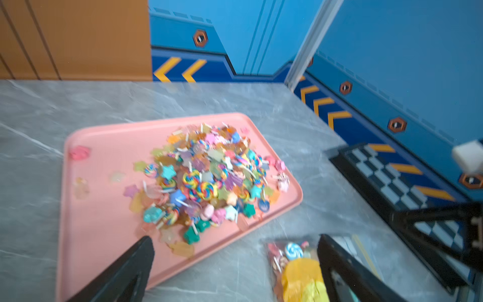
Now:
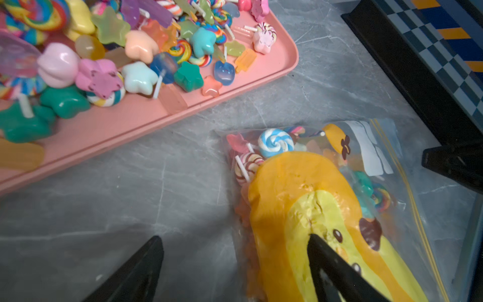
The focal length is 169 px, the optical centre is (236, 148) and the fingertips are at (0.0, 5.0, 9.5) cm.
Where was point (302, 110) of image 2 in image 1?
[307, 227]
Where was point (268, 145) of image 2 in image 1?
[289, 252]
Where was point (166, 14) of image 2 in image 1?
[240, 180]
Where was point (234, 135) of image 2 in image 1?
[271, 244]
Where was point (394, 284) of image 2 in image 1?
out of view
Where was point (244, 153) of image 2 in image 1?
[277, 255]
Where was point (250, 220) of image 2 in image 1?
[283, 297]
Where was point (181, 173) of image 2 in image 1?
[246, 264]
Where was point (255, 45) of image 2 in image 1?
[279, 188]
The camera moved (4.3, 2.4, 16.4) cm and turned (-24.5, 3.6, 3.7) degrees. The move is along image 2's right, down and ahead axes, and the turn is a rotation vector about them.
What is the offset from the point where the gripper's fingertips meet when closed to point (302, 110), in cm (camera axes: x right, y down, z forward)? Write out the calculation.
Match in image 1: (307, 227)
Lens distortion: small, but non-square pixels can throw off triangulation
Depth by eye ≈ 18.3 cm
Right of the camera ≈ 7.1 cm
Down from the camera ≈ -3.8 cm
From the fingertips = (right, down, depth) − fingertips = (7.1, -3.8, 18.3) − (0.0, 5.0, 9.5) = (7.1, -8.8, 8.8) cm
Between the fingers? no
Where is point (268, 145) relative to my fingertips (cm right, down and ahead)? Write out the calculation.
Match in image 1: (289, 252)
Lens distortion: small, but non-square pixels can throw off triangulation
Depth by eye ≈ 12.2 cm
Right of the camera = (x − centre x) × depth ÷ focal length = (268 − 236) × 12.2 ÷ 169 = 2.3 cm
Down from the camera = (y − centre y) × depth ÷ focal length = (145 − 148) × 12.2 ÷ 169 = -0.2 cm
From the fingertips = (right, down, depth) − fingertips = (2.3, -0.2, 12.2) − (0.0, 5.0, 9.5) = (2.3, -5.2, 2.7) cm
Between the fingers? no
